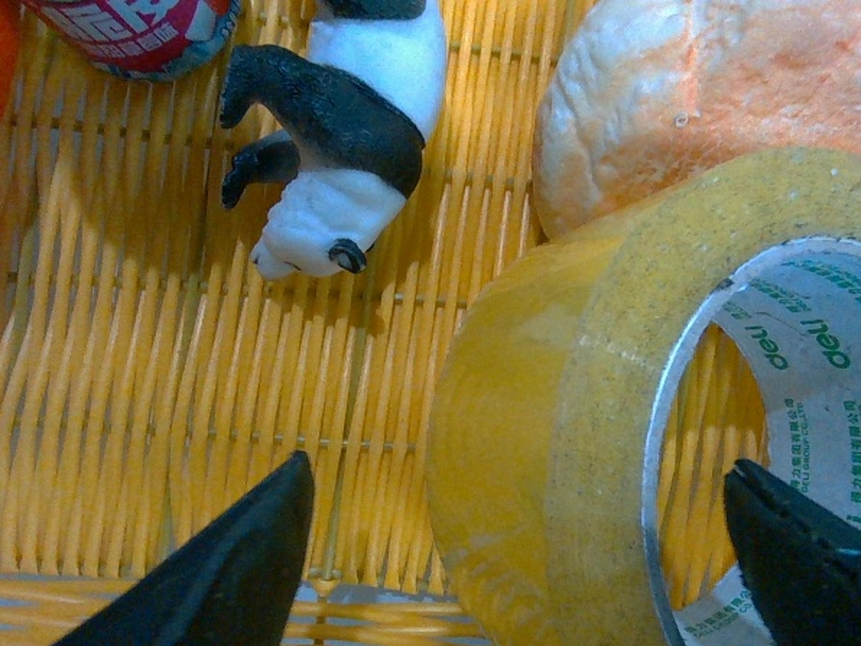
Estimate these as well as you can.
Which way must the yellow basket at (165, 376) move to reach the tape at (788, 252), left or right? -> right
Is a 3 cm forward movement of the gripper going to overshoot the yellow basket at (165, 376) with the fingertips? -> No.
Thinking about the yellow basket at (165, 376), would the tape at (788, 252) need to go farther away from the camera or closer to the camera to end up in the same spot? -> farther
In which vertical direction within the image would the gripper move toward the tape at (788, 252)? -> up
